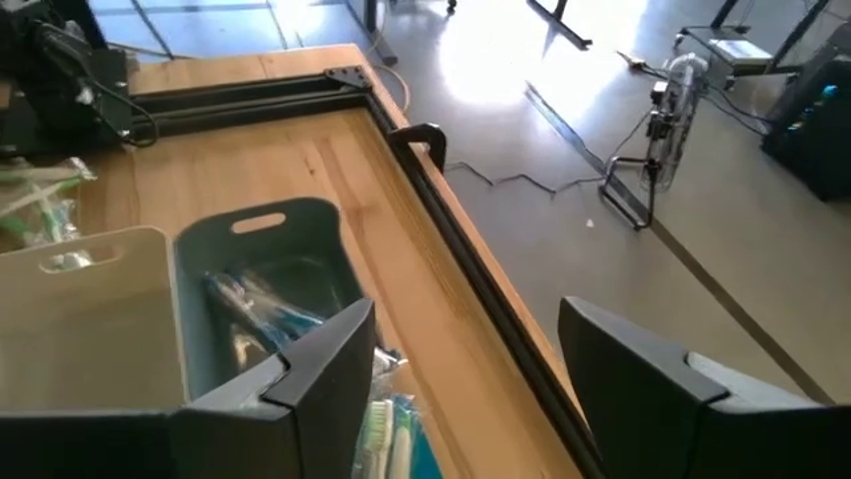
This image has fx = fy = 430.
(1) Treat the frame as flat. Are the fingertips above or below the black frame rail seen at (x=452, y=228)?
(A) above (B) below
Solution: (B) below
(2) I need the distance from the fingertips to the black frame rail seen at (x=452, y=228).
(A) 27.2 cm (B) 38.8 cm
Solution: (B) 38.8 cm
